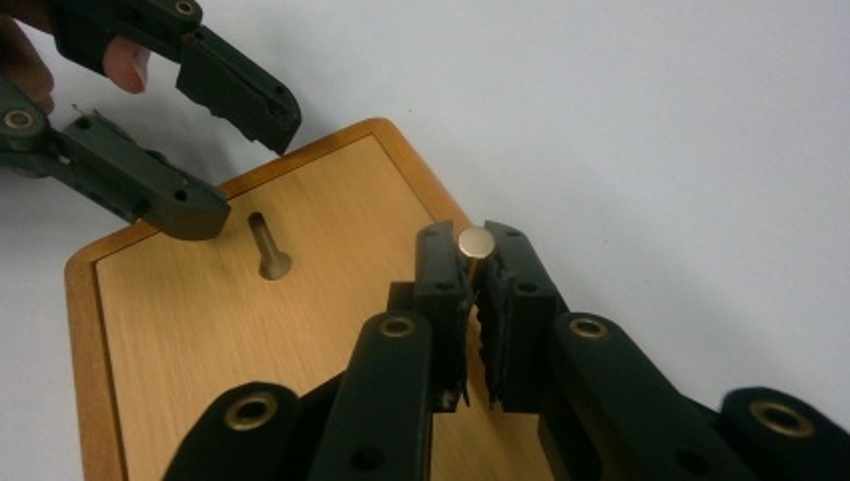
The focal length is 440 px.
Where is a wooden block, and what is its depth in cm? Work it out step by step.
Pixel: (189, 327)
Edges: (77, 389), (436, 178)
Size in the image = √((436 - 77)² + (389 - 178)²) = 416 px
Actual size ≈ 12.5 cm
Depth = focal length · actual size / size in the image = 440 · 12.5 / 416 = 13.2 cm
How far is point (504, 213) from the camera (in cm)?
16.4
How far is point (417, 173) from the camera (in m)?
0.154
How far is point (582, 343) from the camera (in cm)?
6.4
